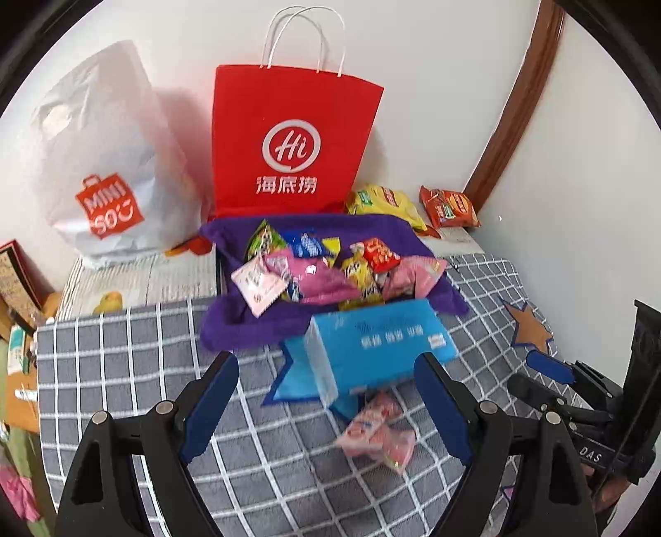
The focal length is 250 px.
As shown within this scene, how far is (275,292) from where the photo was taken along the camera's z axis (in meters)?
0.298

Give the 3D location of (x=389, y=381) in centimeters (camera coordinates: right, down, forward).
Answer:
(6.3, 9.3, 23.3)

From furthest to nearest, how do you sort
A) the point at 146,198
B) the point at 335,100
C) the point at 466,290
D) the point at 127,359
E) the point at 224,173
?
the point at 466,290
the point at 224,173
the point at 335,100
the point at 146,198
the point at 127,359

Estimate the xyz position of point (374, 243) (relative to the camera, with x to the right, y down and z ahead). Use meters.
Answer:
(0.072, -0.064, 0.365)

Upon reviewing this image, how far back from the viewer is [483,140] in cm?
51.4

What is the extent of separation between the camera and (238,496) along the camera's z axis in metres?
0.165

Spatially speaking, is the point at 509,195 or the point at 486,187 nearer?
the point at 509,195

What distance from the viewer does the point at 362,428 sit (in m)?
0.229

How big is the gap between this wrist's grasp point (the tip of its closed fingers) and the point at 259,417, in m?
0.152

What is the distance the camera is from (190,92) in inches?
10.36

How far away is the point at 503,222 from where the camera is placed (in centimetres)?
58.8

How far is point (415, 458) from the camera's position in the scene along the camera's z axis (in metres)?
0.216

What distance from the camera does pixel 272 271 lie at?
31.0 cm

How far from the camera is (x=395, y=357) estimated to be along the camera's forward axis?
242mm

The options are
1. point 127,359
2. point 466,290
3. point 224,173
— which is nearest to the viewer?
point 127,359

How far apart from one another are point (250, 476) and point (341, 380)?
0.132m

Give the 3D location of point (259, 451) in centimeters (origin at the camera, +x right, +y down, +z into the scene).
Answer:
(-6.3, 15.9, 20.2)

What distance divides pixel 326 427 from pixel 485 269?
47.8 centimetres

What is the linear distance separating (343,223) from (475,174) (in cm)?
49.5

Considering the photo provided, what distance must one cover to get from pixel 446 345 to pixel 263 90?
1.252ft

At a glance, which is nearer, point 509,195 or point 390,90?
point 390,90

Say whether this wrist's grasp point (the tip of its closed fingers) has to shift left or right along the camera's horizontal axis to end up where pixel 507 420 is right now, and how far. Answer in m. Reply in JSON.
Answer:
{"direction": "right", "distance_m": 0.059}

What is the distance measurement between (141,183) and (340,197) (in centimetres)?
31.1

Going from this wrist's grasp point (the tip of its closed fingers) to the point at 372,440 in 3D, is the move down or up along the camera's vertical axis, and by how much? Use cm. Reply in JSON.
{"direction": "down", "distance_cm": 11.8}

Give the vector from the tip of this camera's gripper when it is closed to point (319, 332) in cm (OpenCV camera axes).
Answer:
(-0.5, 1.0, 11.6)

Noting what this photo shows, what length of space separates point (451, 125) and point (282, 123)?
43.3 centimetres

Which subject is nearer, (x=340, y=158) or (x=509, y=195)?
(x=340, y=158)
